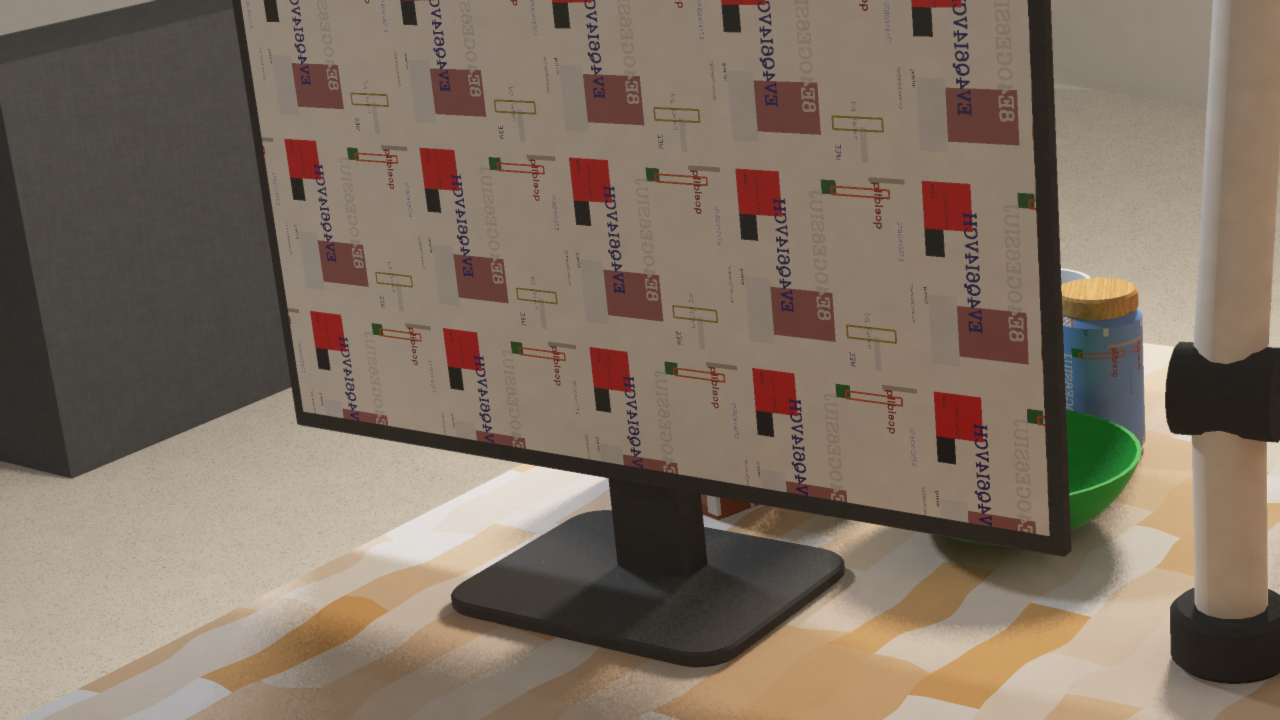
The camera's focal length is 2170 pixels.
Point x=895, y=431 is at a depth of 1.25 meters.
The estimated depth of point x=1152, y=395 from the camera is 1.67 meters.
Of the two, the jar at x=1104, y=351 and the monitor at x=678, y=277, the farther is the jar.
From the viewpoint of this photo, point x=363, y=52 is 1.41 meters away.
By my estimate, point x=801, y=318 is 1.27 meters from the camera.
The camera is separated from point x=271, y=561 by 3.58 meters.
Point x=346, y=382 has a depth from the camera of 1.52 meters.
Point x=1242, y=626 sits 1.20 meters from the camera.
